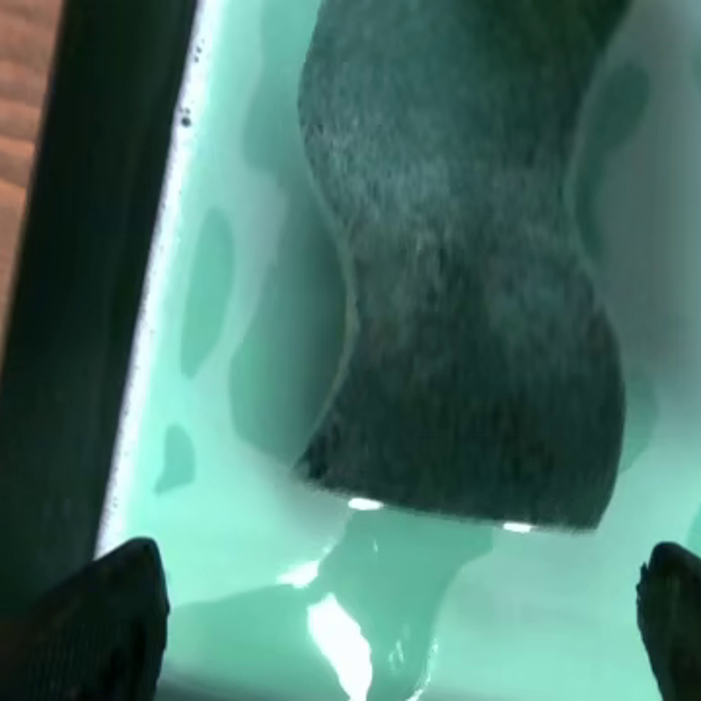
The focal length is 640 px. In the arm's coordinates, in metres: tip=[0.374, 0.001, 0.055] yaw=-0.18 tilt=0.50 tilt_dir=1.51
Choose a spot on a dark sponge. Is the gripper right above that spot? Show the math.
Dark sponge: pixel (470, 429)
Spot straight below the gripper: (409, 527)
Gap right in the picture ≈ 0.012 m
Gap up in the picture ≈ 0.019 m
Picture right, in the arm's axes = (cos(yaw), sin(yaw)) = (cos(-0.18), sin(-0.18)) = (0.984, -0.179)
Picture up, in the arm's axes = (-sin(yaw), cos(yaw)) = (0.179, 0.984)
Move = gap right × picture right + gap up × picture up = 0.012 × (0.984, -0.179) + 0.019 × (0.179, 0.984) = (0.015, 0.017) m
New position = tip + move = (0.374, 0.001) + (0.015, 0.017) = (0.389, 0.018) m
Distance to move = √(0.015² + 0.017²) = 0.023 m
Lined up (within 0.02 m)? 0.023 ≥ 0.02, so no
